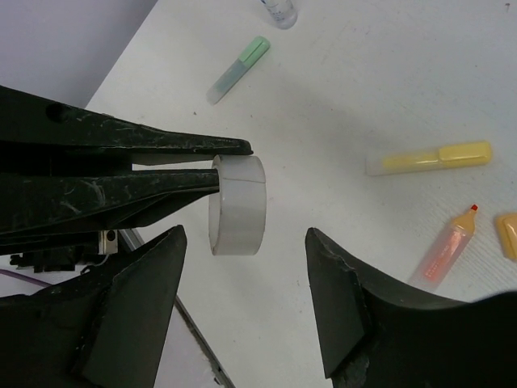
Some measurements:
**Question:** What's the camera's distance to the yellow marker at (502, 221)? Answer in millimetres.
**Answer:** Its depth is about 292 mm.

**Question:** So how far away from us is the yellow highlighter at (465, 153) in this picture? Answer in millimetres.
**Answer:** Estimated at 311 mm.

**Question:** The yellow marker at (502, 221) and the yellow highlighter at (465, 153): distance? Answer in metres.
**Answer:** Estimated: 0.072 m.

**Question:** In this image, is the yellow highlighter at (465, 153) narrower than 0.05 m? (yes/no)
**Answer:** Yes.

